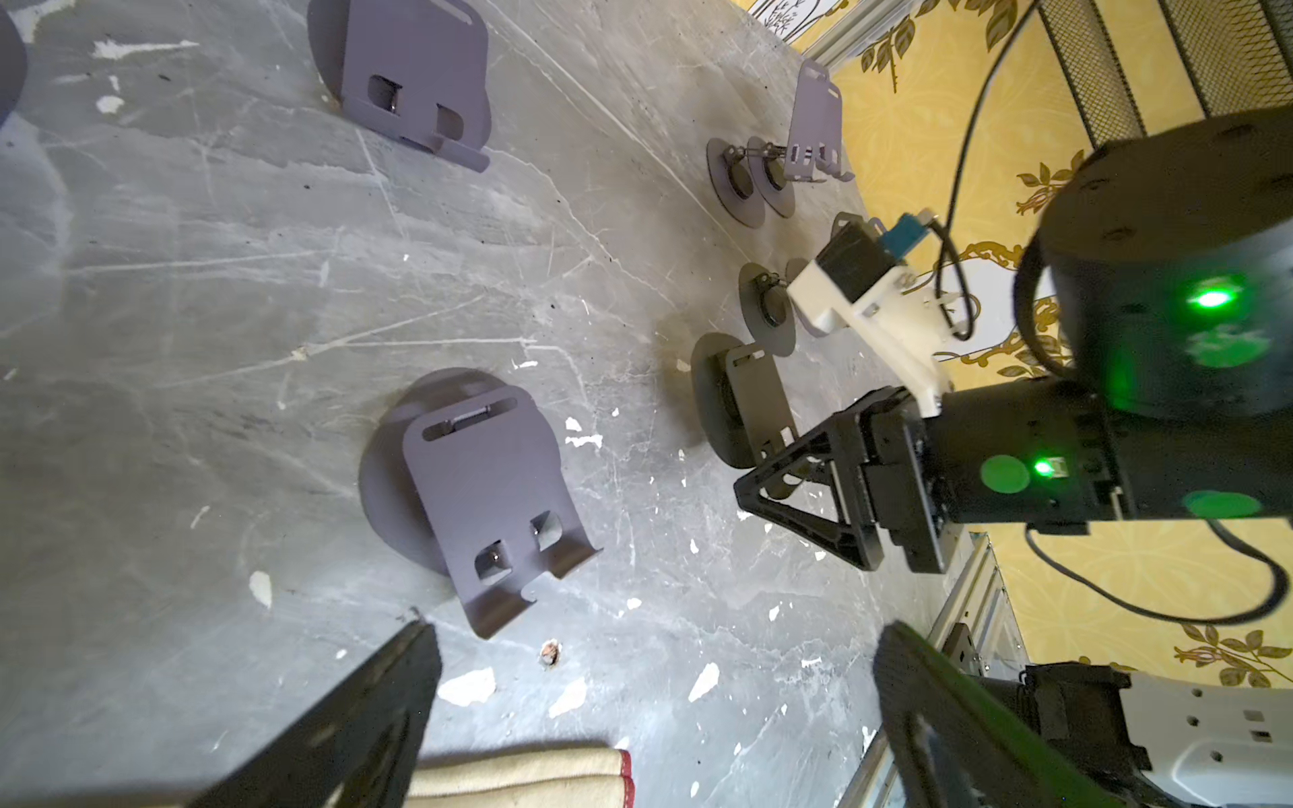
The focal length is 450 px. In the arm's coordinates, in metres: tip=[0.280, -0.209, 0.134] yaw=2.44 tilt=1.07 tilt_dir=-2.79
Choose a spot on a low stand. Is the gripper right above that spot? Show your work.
Low stand: pixel (490, 503)
Where the gripper would land: (462, 625)
Error right in the image ~ 0.004 m
Error up in the image ~ 0.042 m
Image right, in the arm's axes = (cos(yaw), sin(yaw)) = (cos(2.44), sin(2.44)) = (-0.764, 0.645)
Image up, in the arm's axes = (-sin(yaw), cos(yaw)) = (-0.645, -0.764)
Move = error right * image right + error up * image up = 0.004 * (-0.764, 0.645) + 0.042 * (-0.645, -0.764) = (-0.030, -0.030) m
Target = tip + move = (0.280, -0.209) + (-0.030, -0.030) = (0.250, -0.239) m
Distance to move = sqrt((-0.030)**2 + (-0.030)**2) = 0.042 m
Lined up (within 0.02 m)? 0.042 >= 0.02, so no
